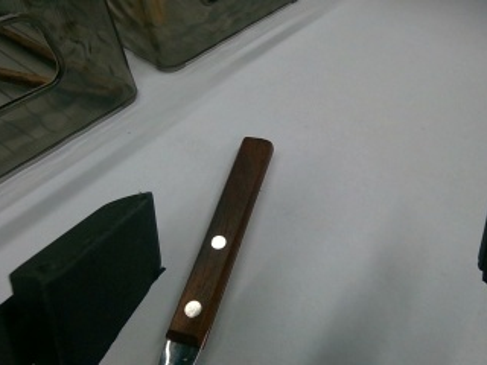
**Before I pick it up, is the riveted wooden handle at x=194, y=317 wider than 30 mm?**
Nope.

**Could you tell me how long the riveted wooden handle at x=194, y=317 is in the real world, in millimeters?**
95 mm.

